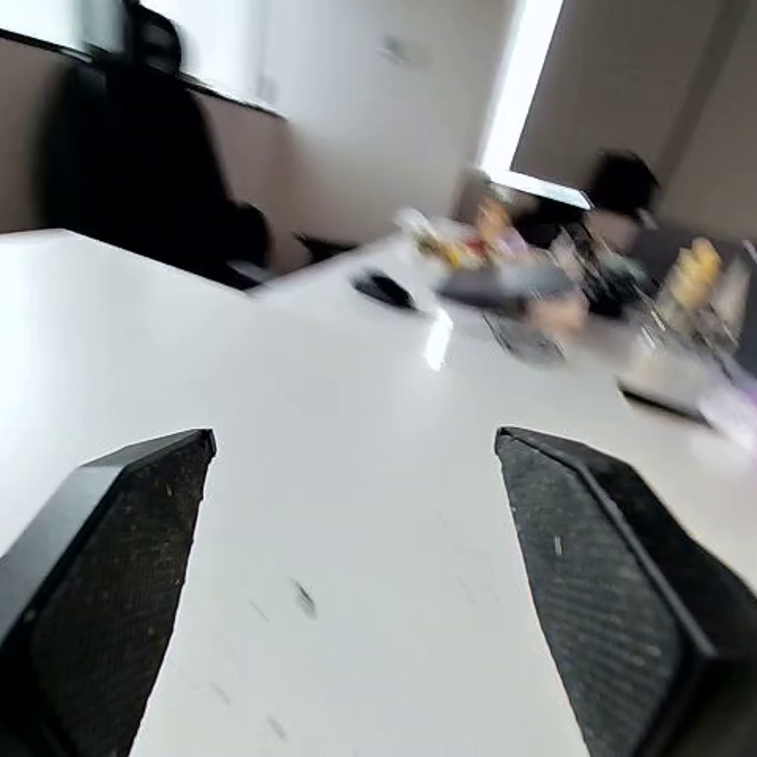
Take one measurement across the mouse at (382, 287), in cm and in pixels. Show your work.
Physical size: about 9.5 cm
Opposite edges: (359, 276), (415, 304)
Size in pixels = sqrt((415 - 359)^2 + (304 - 276)^2) = 63 px
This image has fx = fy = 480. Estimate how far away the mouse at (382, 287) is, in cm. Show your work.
Distance from the camera = focal length * physical size / size in pixels = 480 * 9.5 / 63 = 72.4 cm
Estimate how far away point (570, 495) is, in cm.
7.2
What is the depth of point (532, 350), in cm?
69.1
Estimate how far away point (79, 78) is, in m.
0.989
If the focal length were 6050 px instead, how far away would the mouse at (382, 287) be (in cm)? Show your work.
Distance from the camera = focal length * physical size / size in pixels = 6050 * 9.5 / 63 = 912.3 cm
